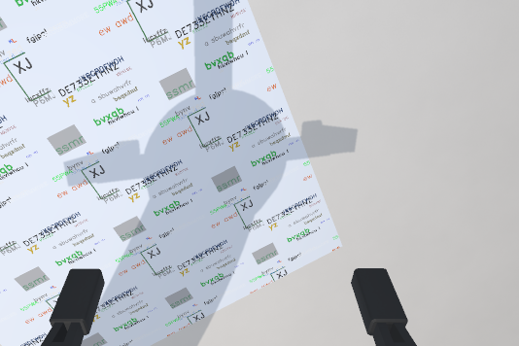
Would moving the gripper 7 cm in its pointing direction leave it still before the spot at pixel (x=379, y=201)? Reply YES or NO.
YES
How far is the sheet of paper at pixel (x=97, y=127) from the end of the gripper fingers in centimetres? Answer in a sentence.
I estimate 10.5 cm.
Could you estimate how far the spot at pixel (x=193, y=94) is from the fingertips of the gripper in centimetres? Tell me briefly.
Something like 9.9 cm.
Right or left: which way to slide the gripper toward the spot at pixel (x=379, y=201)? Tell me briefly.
Right, that's it.
